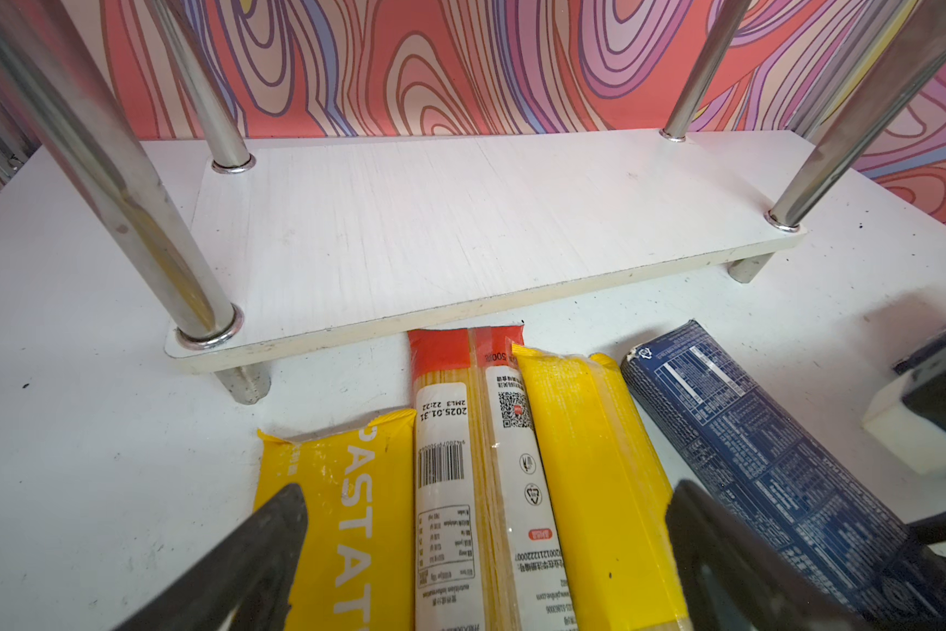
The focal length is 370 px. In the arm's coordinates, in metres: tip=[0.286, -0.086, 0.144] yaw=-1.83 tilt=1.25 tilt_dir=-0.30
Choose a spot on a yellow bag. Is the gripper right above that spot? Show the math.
Yellow bag: pixel (606, 477)
Spot straight below the gripper: (452, 588)
Gap right in the picture ≈ 0.085 m
Gap up in the picture ≈ 0.049 m
Picture right, in the arm's axes = (cos(yaw), sin(yaw)) = (cos(-1.83), sin(-1.83)) = (-0.256, -0.967)
Picture up, in the arm's axes = (-sin(yaw), cos(yaw)) = (0.967, -0.256)
Move = gap right · picture right + gap up · picture up = 0.085 · (-0.256, -0.967) + 0.049 · (0.967, -0.256) = (0.026, -0.095) m
Goal = tip + move = (0.286, -0.086) + (0.026, -0.095) = (0.312, -0.181) m
Length of the move = √(0.026² + (-0.095)²) = 0.098 m
Lined up (within 0.02 m)? 0.098 ≥ 0.02, so no
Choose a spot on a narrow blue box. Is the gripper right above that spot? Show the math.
Narrow blue box: pixel (762, 466)
Spot straight below the gripper: (452, 588)
Gap right in the picture ≈ 0.180 m
Gap up in the picture ≈ 0.055 m
Picture right, in the arm's axes = (cos(yaw), sin(yaw)) = (cos(-1.83), sin(-1.83)) = (-0.256, -0.967)
Picture up, in the arm's axes = (-sin(yaw), cos(yaw)) = (0.967, -0.256)
Move = gap right · picture right + gap up · picture up = 0.180 · (-0.256, -0.967) + 0.055 · (0.967, -0.256) = (0.007, -0.188) m
Goal = tip + move = (0.286, -0.086) + (0.007, -0.188) = (0.293, -0.274) m
Length of the move = √(0.007² + (-0.188)²) = 0.188 m
Lined up (within 0.02 m)? 0.188 ≥ 0.02, so no
